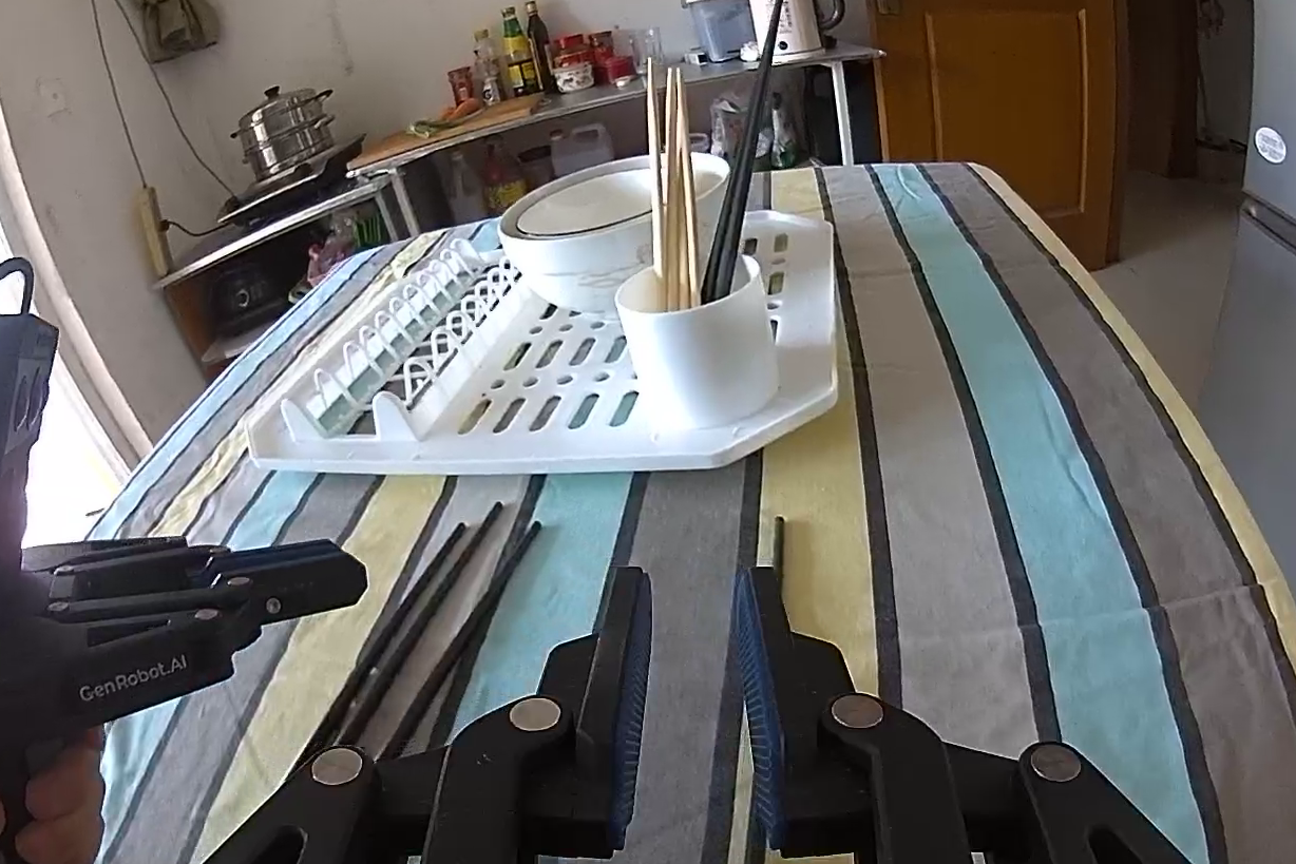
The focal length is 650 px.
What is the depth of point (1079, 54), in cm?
130.9
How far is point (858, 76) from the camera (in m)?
1.366
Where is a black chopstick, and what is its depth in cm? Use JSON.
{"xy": [725, 248], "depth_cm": 30.4}
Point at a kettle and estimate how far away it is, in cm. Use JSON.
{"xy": [807, 24], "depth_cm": 117.7}
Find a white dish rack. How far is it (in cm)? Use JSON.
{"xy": [456, 371], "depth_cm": 38.1}
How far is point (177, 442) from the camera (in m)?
0.439
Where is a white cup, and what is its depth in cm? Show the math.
Pixel: (702, 362)
Edge pixels: (631, 357), (771, 330)
Apparent size = √((771 - 631)² + (357 - 330)²) = 143 px
Physical size ≈ 6.4 cm
Depth = focal length × physical size / apparent size = 650 × 6.4 / 143 = 29.1 cm
